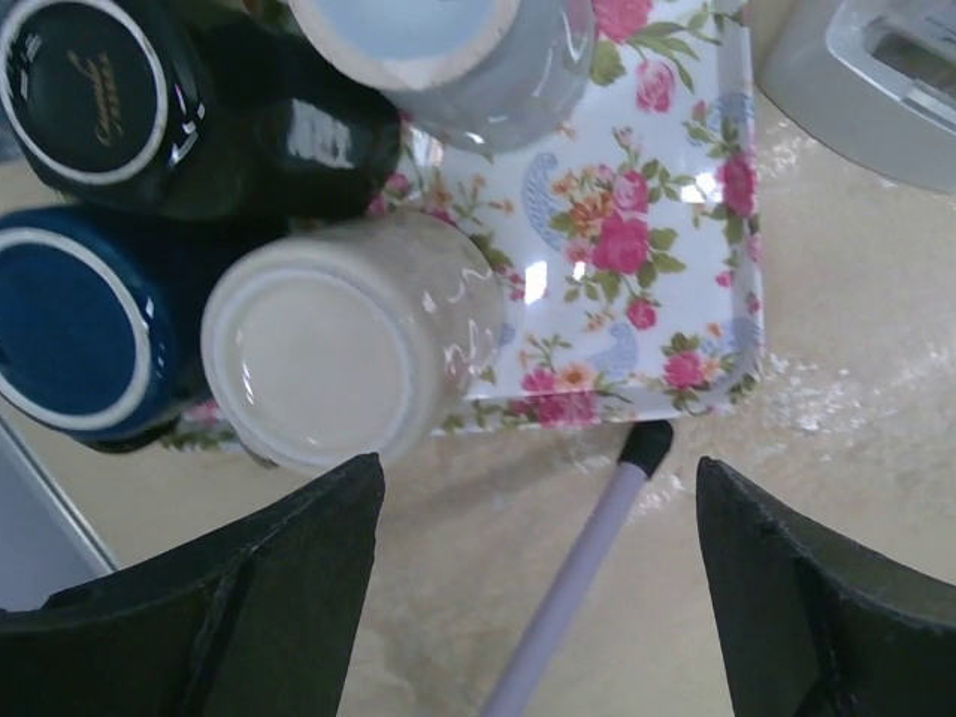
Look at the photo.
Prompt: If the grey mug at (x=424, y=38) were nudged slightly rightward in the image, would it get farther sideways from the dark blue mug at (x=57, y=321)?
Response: Yes

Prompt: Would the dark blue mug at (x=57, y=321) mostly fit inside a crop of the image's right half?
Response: No

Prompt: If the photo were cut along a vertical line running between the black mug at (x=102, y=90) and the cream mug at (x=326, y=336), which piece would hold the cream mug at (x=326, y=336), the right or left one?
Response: Right

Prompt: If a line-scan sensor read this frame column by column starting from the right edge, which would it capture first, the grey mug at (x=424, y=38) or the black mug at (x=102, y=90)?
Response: The grey mug

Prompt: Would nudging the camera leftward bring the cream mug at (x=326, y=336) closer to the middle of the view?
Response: Yes

